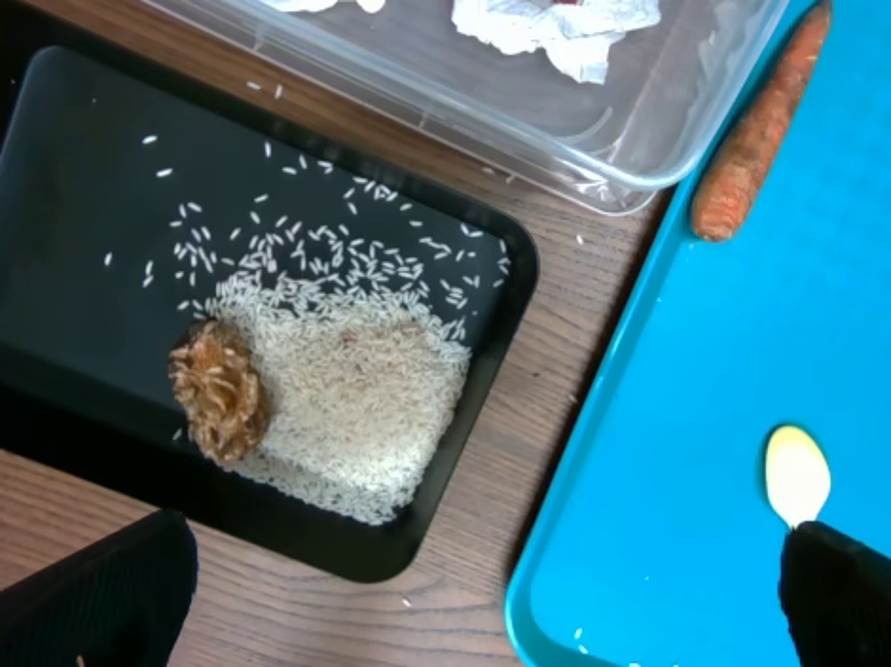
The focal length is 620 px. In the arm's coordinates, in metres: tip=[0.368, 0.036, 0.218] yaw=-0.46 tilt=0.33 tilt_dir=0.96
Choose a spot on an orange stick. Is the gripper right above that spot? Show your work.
Orange stick: at (740, 165)
Going straight down, the gripper lands at: (466, 339)
Gap right in the picture ≈ 0.124 m
Gap up in the picture ≈ 0.085 m
Picture right, in the arm's axes = (cos(yaw), sin(yaw)) = (cos(-0.46), sin(-0.46)) = (0.896, -0.444)
Picture up, in the arm's axes = (-sin(yaw), cos(yaw)) = (0.444, 0.896)
Move = gap right * picture right + gap up * picture up = 0.124 * (0.896, -0.444) + 0.085 * (0.444, 0.896) = (0.149, 0.021) m
Goal = tip + move = (0.368, 0.036) + (0.149, 0.021) = (0.517, 0.057) m
Length of the move = sqrt(0.149^2 + 0.021^2) = 0.150 m
Lined up (within 0.02 m)? 0.150 >= 0.02, so no
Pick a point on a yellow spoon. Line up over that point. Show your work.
Yellow spoon: at (799, 470)
Going straight down, the gripper lands at: (466, 339)
Gap right in the picture ≈ 0.179 m
Gap up in the picture ≈ -0.070 m
Picture right, in the arm's axes = (cos(yaw), sin(yaw)) = (cos(-0.46), sin(-0.46)) = (0.896, -0.444)
Picture up, in the arm's axes = (-sin(yaw), cos(yaw)) = (0.444, 0.896)
Move = gap right * picture right + gap up * picture up = 0.179 * (0.896, -0.444) + (-0.070) * (0.444, 0.896) = (0.129, -0.142) m
Goal = tip + move = (0.368, 0.036) + (0.129, -0.142) = (0.497, -0.106) m
Length of the move = sqrt(0.129^2 + (-0.142)^2) = 0.192 m
Already lined up (within 0.02 m)? 0.192 >= 0.02, so no
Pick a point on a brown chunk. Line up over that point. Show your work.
Brown chunk: at (213, 374)
Going straight down, the gripper lands at: (466, 339)
Gap right in the picture ≈ -0.121 m
Gap up in the picture ≈ -0.015 m
Picture right, in the arm's axes = (cos(yaw), sin(yaw)) = (cos(-0.46), sin(-0.46)) = (0.896, -0.444)
Picture up, in the arm's axes = (-sin(yaw), cos(yaw)) = (0.444, 0.896)
Move = gap right * picture right + gap up * picture up = -0.121 * (0.896, -0.444) + (-0.015) * (0.444, 0.896) = (-0.115, 0.040) m
Goal = tip + move = (0.368, 0.036) + (-0.115, 0.040) = (0.253, 0.076) m
Length of the move = sqrt((-0.115)^2 + 0.040^2) = 0.122 m
Already lined up (within 0.02 m)? 0.122 >= 0.02, so no
